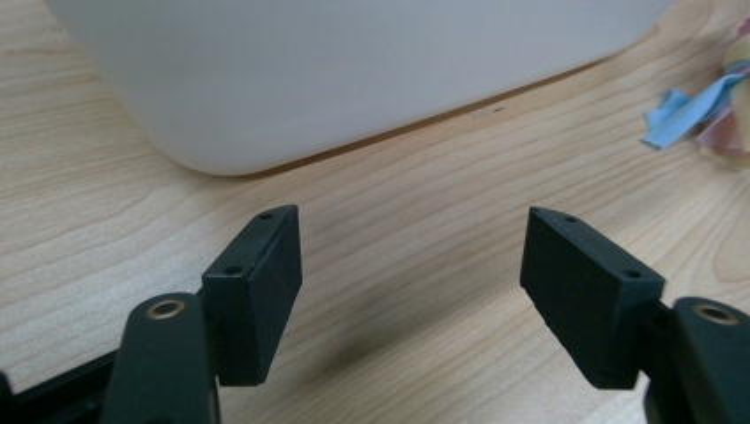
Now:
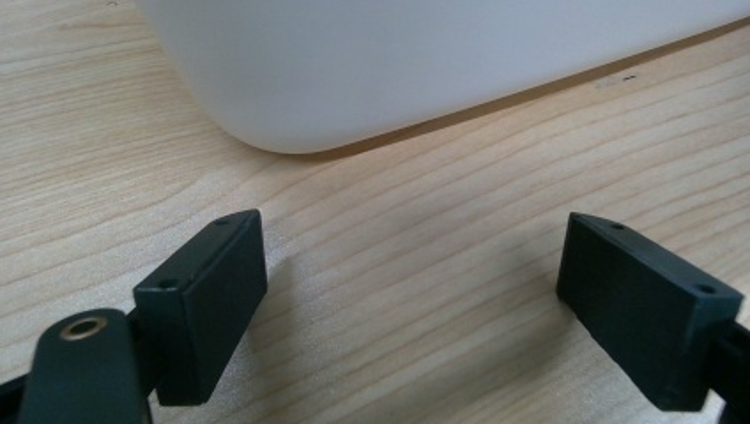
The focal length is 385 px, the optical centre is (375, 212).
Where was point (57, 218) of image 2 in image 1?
[23, 230]
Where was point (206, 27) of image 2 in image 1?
[155, 95]
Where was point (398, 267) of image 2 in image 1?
[312, 262]
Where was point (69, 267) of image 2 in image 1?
[39, 271]
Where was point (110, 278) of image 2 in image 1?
[77, 278]
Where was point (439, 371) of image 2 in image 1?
[339, 337]
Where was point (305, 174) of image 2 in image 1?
[239, 189]
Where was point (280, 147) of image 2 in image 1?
[217, 171]
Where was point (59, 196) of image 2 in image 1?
[23, 211]
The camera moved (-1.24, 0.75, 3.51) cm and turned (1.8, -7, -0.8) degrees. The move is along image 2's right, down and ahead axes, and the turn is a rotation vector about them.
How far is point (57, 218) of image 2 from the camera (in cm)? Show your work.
Match in image 1: (23, 230)
Lens distortion: small
Without the rotation = (23, 230) rotated by (-1.8, 7, 0.8) degrees = (100, 236)
Parallax in x = 100 - 57 = 43 px
Pixels from centre = 100 - 375 = -275 px
Depth = (focal length × move right - pixels from centre × move ahead) / parallax = (385 × (-1.24) - (-275) × 3.51) / 43 = (-477.4 - (-965.25)) / 43 = 487.85 / 43 = 11.3 cm
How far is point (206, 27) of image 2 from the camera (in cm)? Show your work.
Match in image 1: (155, 95)
Lens distortion: small
Without the rotation = (155, 95) rotated by (-1.8, 7, 0.8) degrees = (217, 112)
Parallax in y = 112 - 27 = 85 px
Pixels from centre = 112 - 212 = -100 px
Depth = (focal length × move down - pixels from centre × move ahead) / parallax = (385 × 0.75 - (-100) × 3.51) / 85 = (288.75 - (-351)) / 85 = 639.75 / 85 = 7.5 cm
